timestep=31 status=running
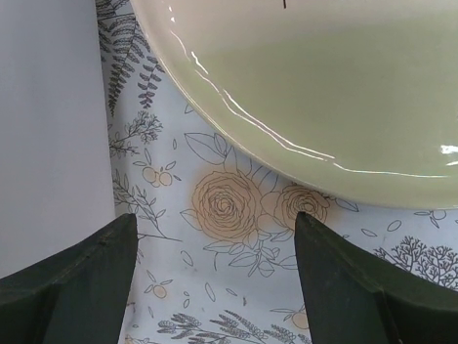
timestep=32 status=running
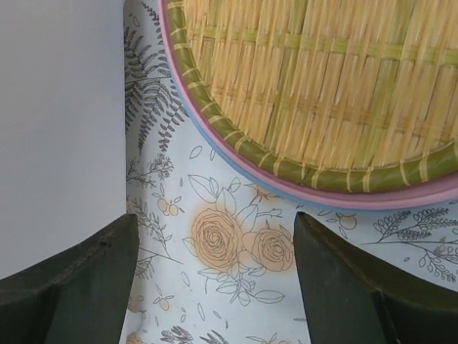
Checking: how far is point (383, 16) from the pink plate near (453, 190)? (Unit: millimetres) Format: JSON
{"answer_mm": 74}
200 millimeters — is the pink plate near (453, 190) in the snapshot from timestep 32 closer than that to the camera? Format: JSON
{"answer": true}
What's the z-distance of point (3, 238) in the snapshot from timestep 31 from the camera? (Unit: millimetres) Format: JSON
{"answer_mm": 130}
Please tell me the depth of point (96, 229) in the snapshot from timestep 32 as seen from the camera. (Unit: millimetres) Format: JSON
{"answer_mm": 229}
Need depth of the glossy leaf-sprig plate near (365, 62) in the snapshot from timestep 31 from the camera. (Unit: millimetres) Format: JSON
{"answer_mm": 132}
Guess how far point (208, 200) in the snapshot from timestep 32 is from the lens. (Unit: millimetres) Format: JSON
{"answer_mm": 247}
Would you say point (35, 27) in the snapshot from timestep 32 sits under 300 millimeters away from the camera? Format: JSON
{"answer": true}
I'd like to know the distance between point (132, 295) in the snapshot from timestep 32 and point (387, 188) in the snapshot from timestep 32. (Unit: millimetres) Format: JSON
{"answer_mm": 223}
